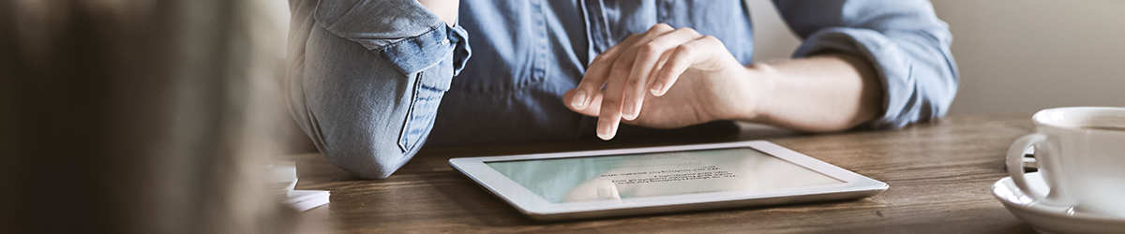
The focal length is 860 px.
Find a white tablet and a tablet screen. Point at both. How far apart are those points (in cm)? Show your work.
White tablet: pixel (662, 178), depth ≈ 54.4 cm
Tablet screen: pixel (657, 174), depth ≈ 55.9 cm
Offset in the image plane ≈ 0.2 cm
Depth offset = 55.9 − 54.4 = 1.5 cm
Distance = √(offset in the image plane² + depth offset²) = √(0.2² + 1.5²) = 1.5 cm
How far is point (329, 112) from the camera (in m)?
0.65
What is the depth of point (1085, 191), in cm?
41.9
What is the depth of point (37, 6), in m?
0.20
